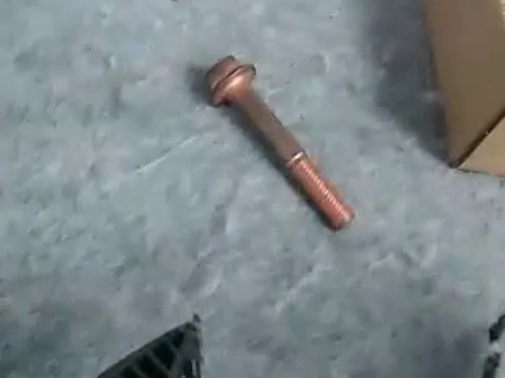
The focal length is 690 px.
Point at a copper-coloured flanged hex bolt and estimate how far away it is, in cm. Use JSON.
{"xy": [229, 78], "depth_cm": 25.2}
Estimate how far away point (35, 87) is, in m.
0.246
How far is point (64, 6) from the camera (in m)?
0.270
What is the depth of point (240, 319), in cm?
21.8
